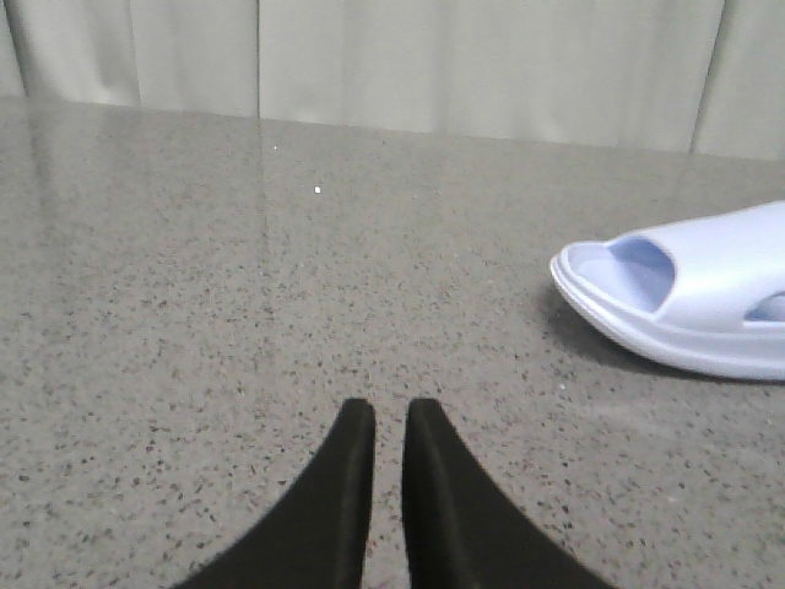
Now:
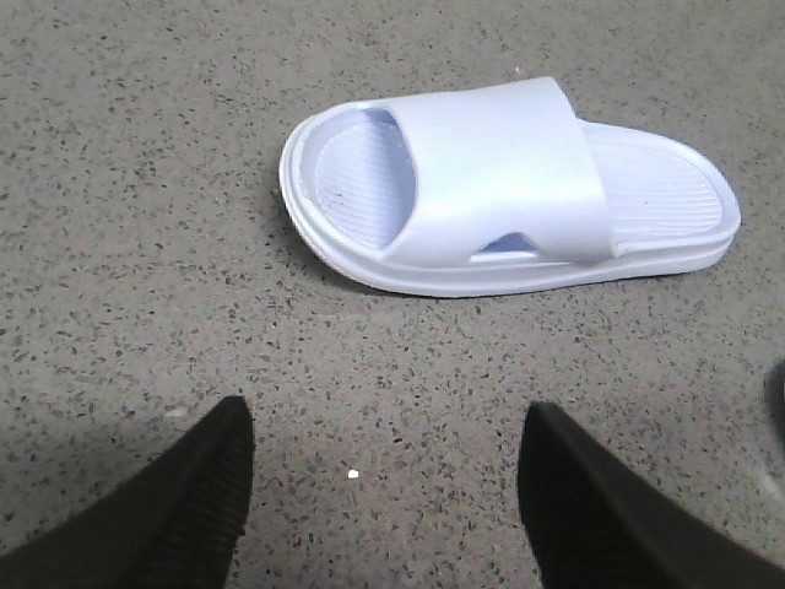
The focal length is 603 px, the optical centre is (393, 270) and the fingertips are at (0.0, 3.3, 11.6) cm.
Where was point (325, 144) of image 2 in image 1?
[583, 262]
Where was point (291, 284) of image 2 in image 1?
[570, 362]
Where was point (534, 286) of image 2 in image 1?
out of view
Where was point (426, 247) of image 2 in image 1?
[695, 308]
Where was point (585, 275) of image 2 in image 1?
out of view
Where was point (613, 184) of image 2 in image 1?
out of view
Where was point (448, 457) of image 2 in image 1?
[778, 500]
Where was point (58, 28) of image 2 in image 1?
[377, 233]
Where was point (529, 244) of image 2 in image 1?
out of view
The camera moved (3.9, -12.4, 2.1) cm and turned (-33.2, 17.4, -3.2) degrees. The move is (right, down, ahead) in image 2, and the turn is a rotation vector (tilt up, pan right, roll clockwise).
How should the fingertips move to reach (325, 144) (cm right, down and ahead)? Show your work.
Match in image 1: (583, 262)
Lens distortion: small
Without the rotation = (583, 262) rotated by (33.2, -17.4, 3.2) degrees = (417, -119)
Shift in y = -119 - 144 = -263 px
Pixels from centre = -119 - 270 = -389 px
Depth = (focal length × move down - pixels from centre × move ahead) / shift = (603 × (-12.4) - (-389) × 2.1) / (-263) = (-7477.2 - (-816.9)) / (-263) = -6660.3 / (-263) = 25.3 cm
Right of the camera = (x - centre x) × depth / focal length = (325 - 393) × 25.3 / 603 = -2.9 cm
Down from the camera = (y - centre y) × depth / focal length = (144 - 270) × 25.3 / 603 = -5.3 cm
From the fingertips = (right, down, depth) - fingertips = (-2.9, -5.3, 25.3) - (0.0, 3.3, 11.6) = (-2.9, -8.6, 13.7) cm
Is that point where the fingertips would close? no
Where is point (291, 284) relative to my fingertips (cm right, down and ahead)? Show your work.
Match in image 1: (570, 362)
Lens distortion: small
Without the rotation = (570, 362) rotated by (33.2, -17.4, 3.2) degrees = (388, 1)
Shift in y = 1 - 284 = -283 px
Pixels from centre = 1 - 270 = -269 px
Depth = (focal length × move down - pixels from centre × move ahead) / shift = (603 × (-12.4) - (-269) × 2.1) / (-283) = (-7477.2 - (-564.9)) / (-283) = -6912.3 / (-283) = 24.4 cm
Right of the camera = (x - centre x) × depth / focal length = (291 - 393) × 24.4 / 603 = -4.1 cm
Down from the camera = (y - centre y) × depth / focal length = (284 - 270) × 24.4 / 603 = 0.6 cm
From the fingertips = (right, down, depth) - fingertips = (-4.1, 0.6, 24.4) - (0.0, 3.3, 11.6) = (-4.1, -2.7, 12.8) cm
Is that point where the fingertips would close? no
